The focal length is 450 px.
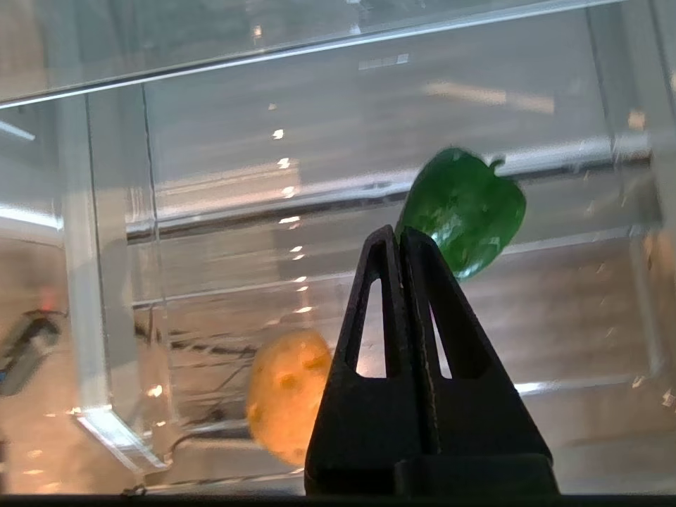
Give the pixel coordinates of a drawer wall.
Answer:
(98, 282)

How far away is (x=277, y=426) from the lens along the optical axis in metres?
0.292

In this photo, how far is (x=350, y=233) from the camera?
42.0cm

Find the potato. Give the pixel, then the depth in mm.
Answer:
[284, 401], 294 mm

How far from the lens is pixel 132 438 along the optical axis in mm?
331

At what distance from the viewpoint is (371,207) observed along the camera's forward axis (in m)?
0.417

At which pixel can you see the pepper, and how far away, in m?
[463, 208], 0.269 m

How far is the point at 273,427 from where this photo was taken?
293mm

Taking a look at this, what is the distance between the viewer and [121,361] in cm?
33.6

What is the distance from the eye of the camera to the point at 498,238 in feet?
0.898
